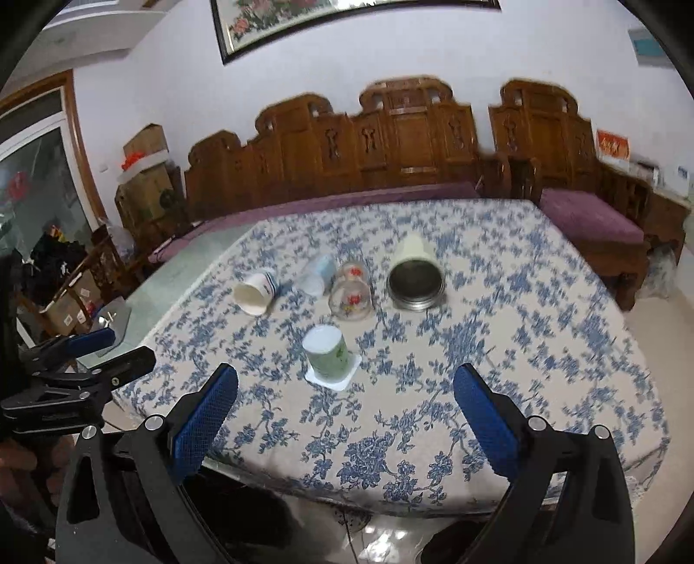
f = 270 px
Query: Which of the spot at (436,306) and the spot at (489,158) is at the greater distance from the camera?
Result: The spot at (489,158).
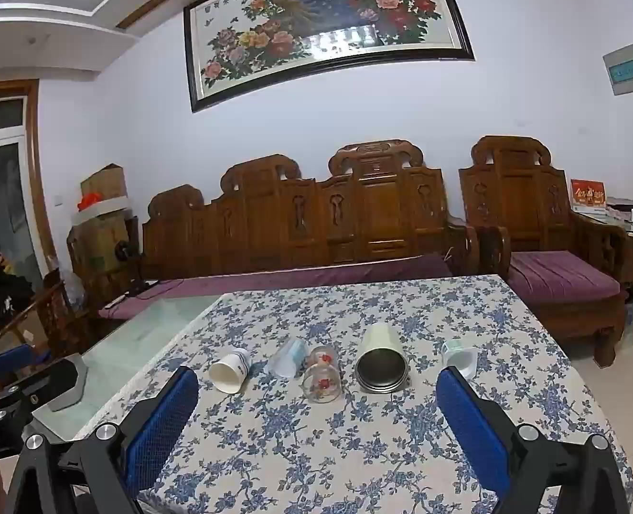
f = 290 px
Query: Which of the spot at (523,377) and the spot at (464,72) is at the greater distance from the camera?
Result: The spot at (464,72).
